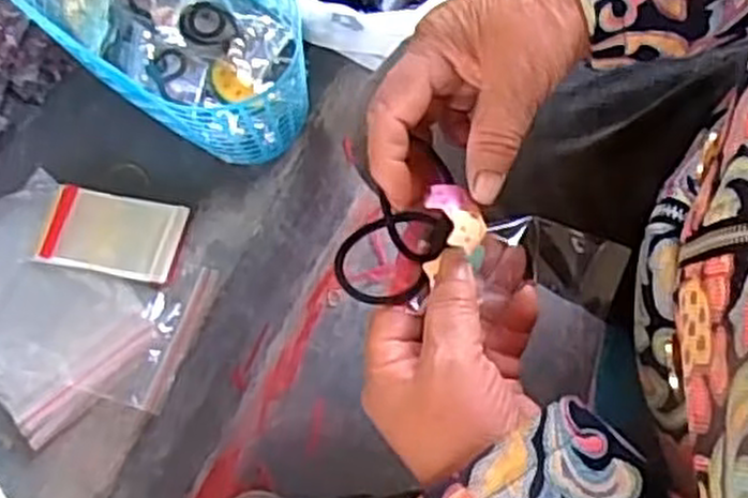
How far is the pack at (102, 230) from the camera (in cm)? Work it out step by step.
Opposite edges: (46, 219), (180, 248)
True size: about 11.4 cm
Size in the image = sqrt((180 - 46)^2 + (248 - 219)^2) = 137 px
Focal length: about 840 px
Distance = focal length * true size / size in the image = 840 * 11.4 / 137 = 69.9 cm
